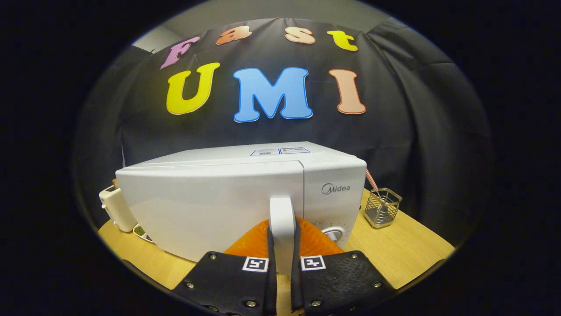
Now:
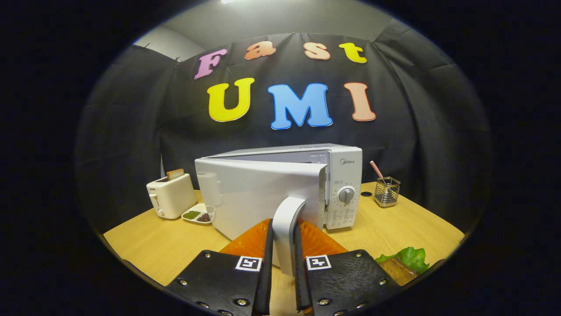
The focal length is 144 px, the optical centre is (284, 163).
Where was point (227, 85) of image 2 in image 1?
[189, 72]
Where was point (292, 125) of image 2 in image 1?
[261, 116]
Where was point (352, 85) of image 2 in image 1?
[338, 72]
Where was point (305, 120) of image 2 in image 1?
[278, 111]
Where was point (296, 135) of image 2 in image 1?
[265, 130]
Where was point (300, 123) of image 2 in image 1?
[270, 115]
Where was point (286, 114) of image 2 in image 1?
[254, 103]
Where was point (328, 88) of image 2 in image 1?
[308, 74]
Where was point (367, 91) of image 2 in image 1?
[356, 80]
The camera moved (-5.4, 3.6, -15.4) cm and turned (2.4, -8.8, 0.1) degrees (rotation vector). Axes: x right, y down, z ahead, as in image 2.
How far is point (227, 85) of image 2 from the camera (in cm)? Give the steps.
Match in image 1: (189, 72)
Lens distortion: too large to triangulate
Depth by eye ≈ 70.4 cm
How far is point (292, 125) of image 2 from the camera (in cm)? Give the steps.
Match in image 1: (261, 116)
Lens distortion: too large to triangulate
Depth by eye ≈ 71.2 cm
